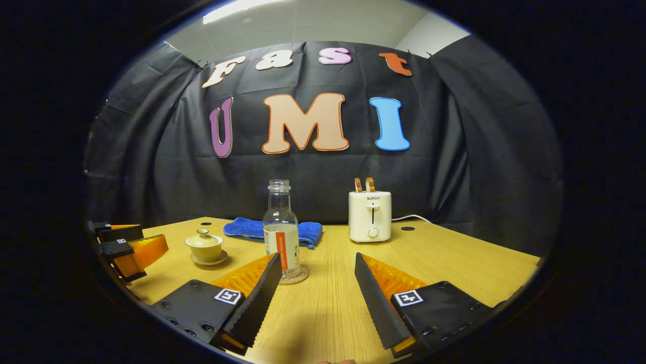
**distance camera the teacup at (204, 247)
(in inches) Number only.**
9.0

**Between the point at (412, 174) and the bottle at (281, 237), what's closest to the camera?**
bottle at (281, 237)

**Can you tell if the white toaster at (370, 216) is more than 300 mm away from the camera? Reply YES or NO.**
YES

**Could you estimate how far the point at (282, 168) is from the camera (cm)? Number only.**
65.3

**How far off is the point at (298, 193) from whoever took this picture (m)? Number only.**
0.660

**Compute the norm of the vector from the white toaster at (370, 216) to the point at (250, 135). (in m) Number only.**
0.624

